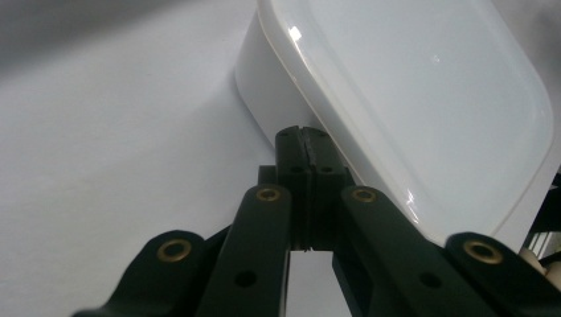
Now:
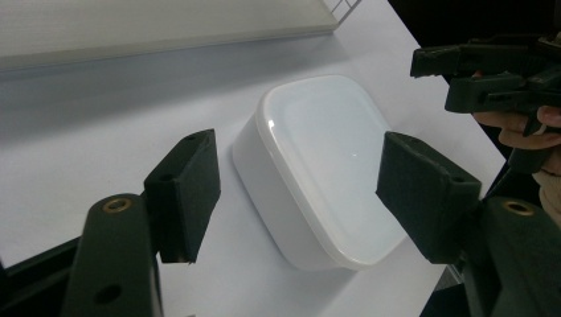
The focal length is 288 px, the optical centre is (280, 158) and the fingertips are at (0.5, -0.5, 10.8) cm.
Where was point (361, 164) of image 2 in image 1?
[447, 72]
